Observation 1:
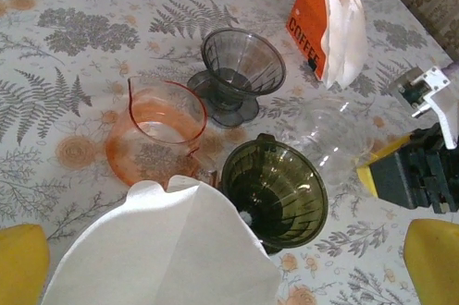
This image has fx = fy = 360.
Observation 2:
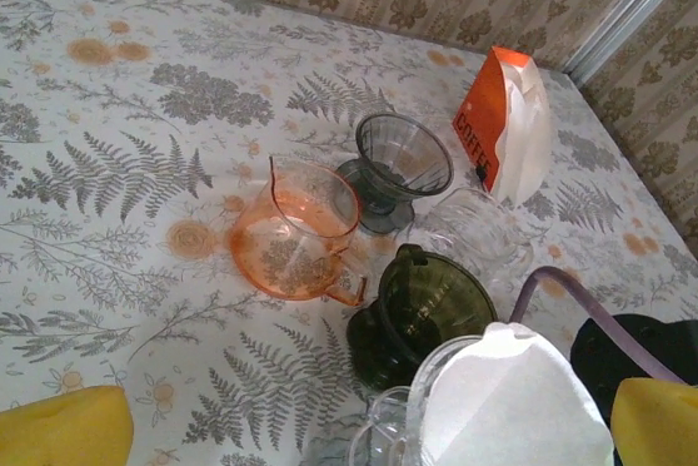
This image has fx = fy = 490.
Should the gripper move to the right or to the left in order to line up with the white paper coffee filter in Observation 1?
left
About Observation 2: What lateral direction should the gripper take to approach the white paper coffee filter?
right
